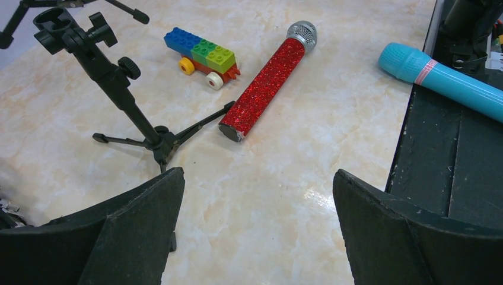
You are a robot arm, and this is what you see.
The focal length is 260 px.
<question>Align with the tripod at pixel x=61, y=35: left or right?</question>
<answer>That's left.</answer>
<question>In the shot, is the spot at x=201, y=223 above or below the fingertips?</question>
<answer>The spot at x=201, y=223 appears below the fingertips in the shot.</answer>
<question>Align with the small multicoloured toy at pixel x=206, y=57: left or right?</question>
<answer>That's left.</answer>
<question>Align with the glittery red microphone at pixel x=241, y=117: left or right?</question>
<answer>That's left.</answer>
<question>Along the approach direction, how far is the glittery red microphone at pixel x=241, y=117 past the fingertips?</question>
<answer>Something like 16.0 centimetres.</answer>
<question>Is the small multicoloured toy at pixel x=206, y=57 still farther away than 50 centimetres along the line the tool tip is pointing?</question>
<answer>No</answer>
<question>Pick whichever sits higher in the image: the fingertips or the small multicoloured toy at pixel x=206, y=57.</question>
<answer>The small multicoloured toy at pixel x=206, y=57 is higher in the image.</answer>
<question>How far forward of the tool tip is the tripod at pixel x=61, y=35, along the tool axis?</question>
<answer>Approximately 10.9 centimetres.</answer>
